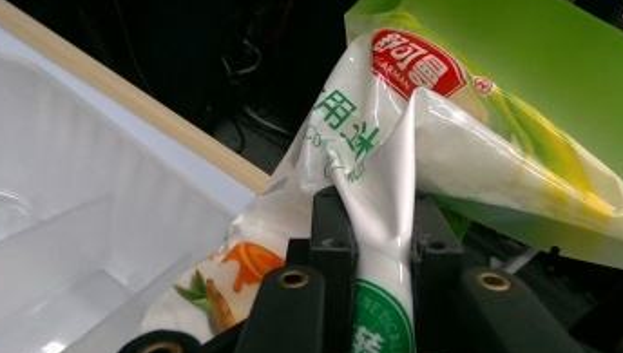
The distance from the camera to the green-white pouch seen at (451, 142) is 9.6 centimeters.
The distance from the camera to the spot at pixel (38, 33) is 42.2 centimeters.
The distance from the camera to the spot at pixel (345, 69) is 12.9 centimeters.
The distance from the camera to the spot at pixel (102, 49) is 129.6 centimeters.
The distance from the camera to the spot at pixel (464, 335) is 6.5 centimeters.
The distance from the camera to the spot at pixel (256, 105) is 184.7 centimeters.
